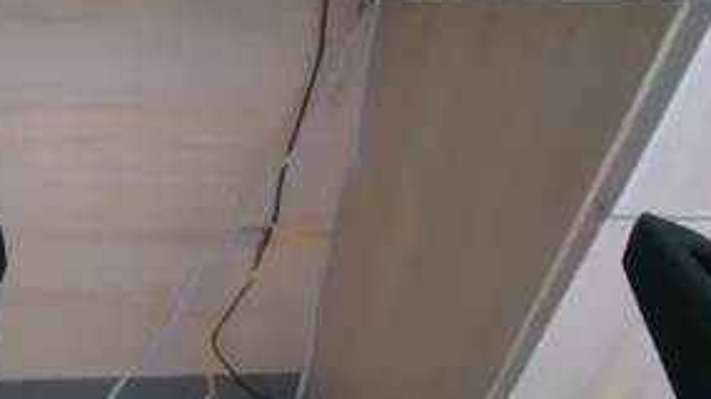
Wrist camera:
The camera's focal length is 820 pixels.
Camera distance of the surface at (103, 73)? About 934 mm.
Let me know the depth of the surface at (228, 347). 1295 mm, roughly.
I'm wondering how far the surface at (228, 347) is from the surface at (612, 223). It comes to 914 mm.
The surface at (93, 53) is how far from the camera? Its depth is about 915 mm.
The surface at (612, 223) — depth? The surface at (612, 223) sits about 480 mm away.
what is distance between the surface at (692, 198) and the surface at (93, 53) Roughly 668 mm.
